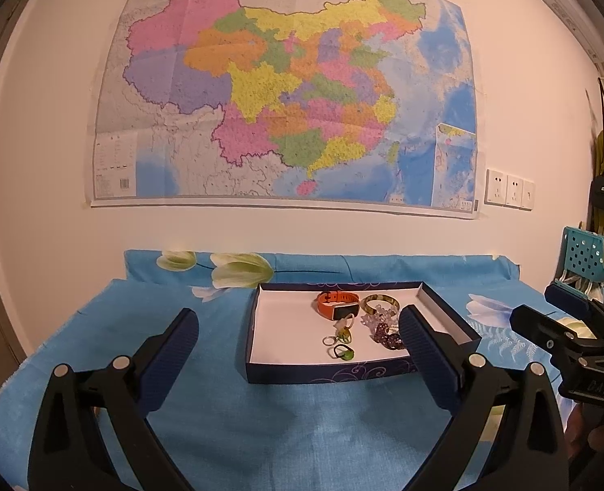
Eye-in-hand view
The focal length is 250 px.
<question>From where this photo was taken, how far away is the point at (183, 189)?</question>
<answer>About 0.440m</answer>
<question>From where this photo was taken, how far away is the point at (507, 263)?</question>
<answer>About 0.537m</answer>
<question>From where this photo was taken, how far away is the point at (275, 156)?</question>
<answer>About 0.437m</answer>
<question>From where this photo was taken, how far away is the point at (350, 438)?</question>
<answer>About 0.170m</answer>
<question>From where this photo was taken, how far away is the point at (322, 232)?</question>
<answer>About 0.487m</answer>
